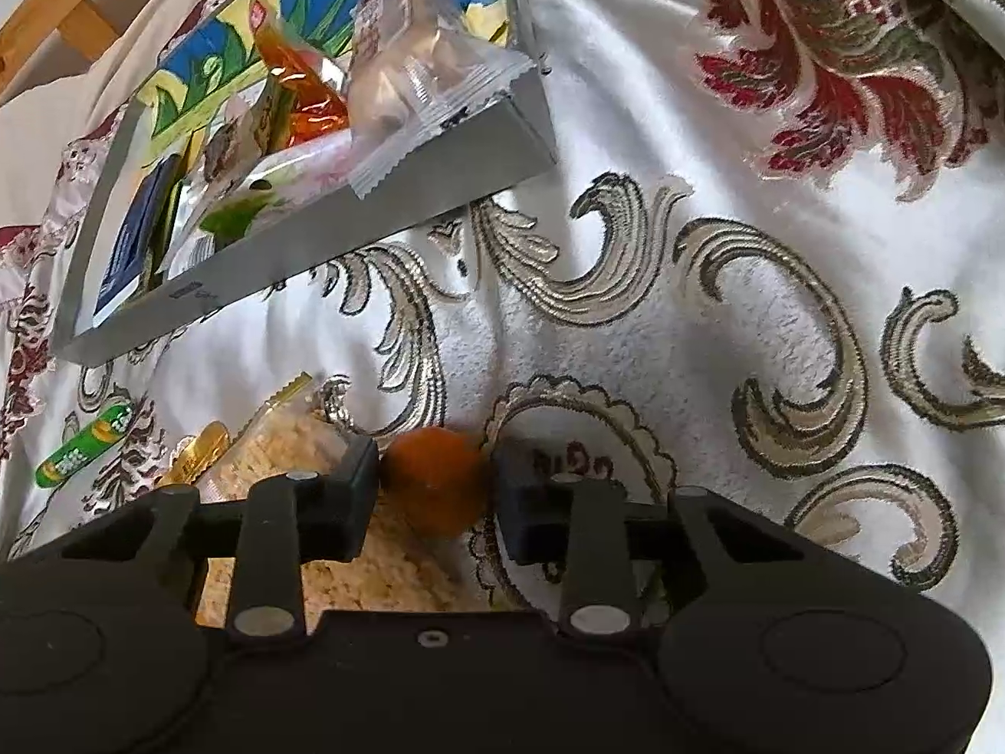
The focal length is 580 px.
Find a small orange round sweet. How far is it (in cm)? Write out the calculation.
Position in the image: (433, 469)
Edges: (406, 433), (472, 524)
Apparent size = sqrt((472 - 406)^2 + (524 - 433)^2) = 112 px
Real size ≈ 3.2 cm
Distance from the camera = focal length * real size / apparent size = 580 * 3.2 / 112 = 16.6 cm
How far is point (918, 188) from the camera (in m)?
0.11
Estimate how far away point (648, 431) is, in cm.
14.3
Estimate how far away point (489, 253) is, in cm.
18.7
